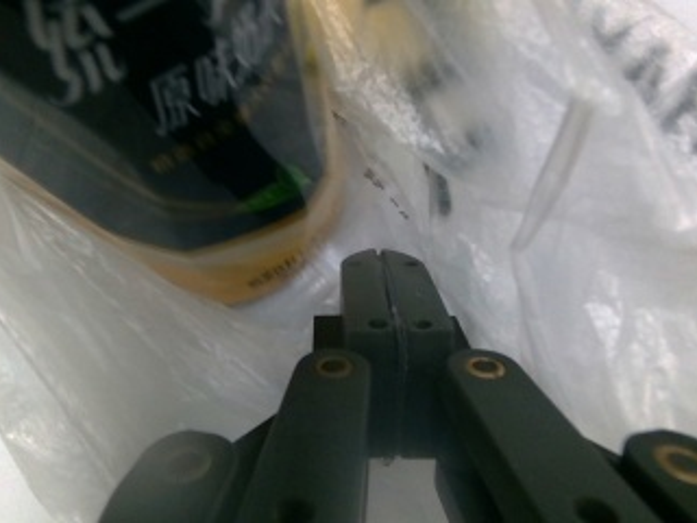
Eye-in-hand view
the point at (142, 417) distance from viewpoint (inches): 4
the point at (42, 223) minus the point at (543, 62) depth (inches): -1
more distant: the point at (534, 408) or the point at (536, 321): point at (536, 321)
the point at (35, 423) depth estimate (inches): 4
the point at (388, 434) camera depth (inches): 3
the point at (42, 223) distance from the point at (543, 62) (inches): 6
